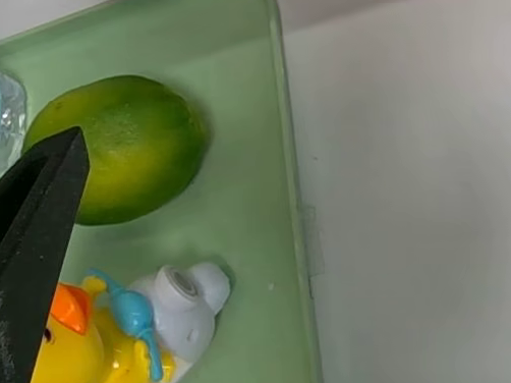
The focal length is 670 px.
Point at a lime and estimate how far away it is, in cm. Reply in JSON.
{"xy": [137, 121], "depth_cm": 28.2}
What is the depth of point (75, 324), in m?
0.228
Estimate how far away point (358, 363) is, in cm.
27.8
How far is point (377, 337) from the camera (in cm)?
27.7
